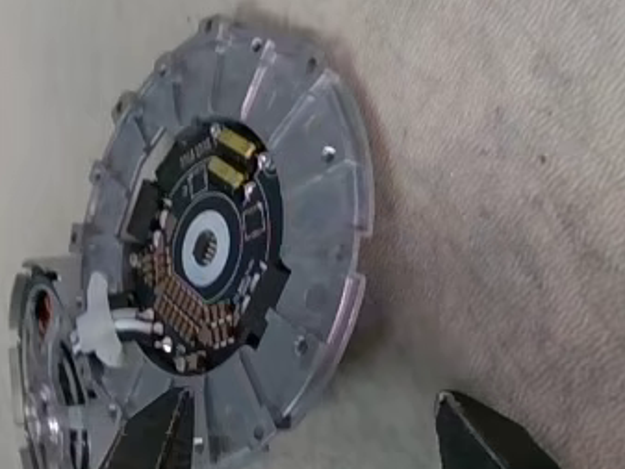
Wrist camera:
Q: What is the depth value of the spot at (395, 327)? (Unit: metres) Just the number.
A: 0.126
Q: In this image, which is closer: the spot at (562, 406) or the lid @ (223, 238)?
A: spot at (562, 406)
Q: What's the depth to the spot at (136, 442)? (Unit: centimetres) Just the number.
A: 8.1
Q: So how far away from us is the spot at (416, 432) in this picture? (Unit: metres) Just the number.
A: 0.122
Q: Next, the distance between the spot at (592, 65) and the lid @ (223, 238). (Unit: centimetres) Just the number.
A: 7.6
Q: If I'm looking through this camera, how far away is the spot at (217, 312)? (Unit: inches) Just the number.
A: 5.8
